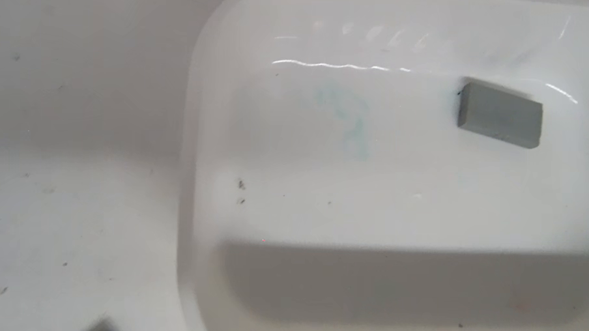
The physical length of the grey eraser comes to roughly 2.0 inches.
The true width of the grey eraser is 1.1 inches.
